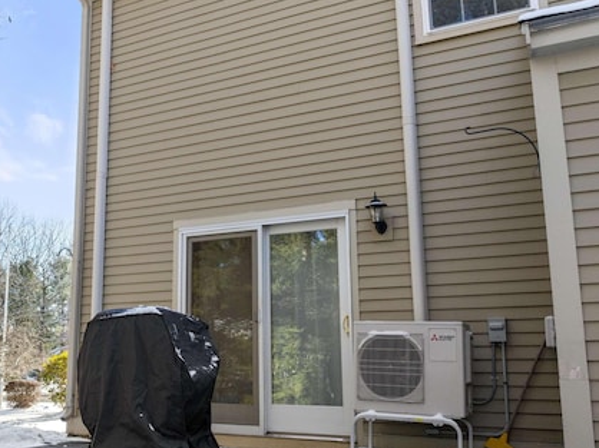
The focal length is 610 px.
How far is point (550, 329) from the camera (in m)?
3.775
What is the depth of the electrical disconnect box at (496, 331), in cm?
418.8
